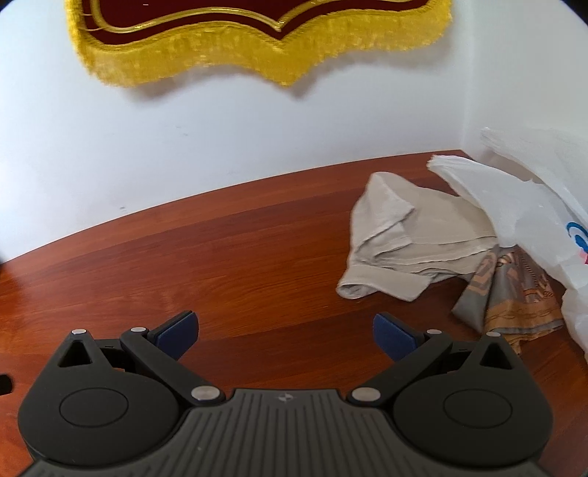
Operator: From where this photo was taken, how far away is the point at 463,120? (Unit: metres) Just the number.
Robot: 0.521
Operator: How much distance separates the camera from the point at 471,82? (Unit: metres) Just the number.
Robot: 0.442
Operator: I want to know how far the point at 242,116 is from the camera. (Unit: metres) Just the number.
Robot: 0.467
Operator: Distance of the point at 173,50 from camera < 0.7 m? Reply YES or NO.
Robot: YES
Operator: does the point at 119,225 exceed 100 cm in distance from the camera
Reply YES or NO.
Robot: NO
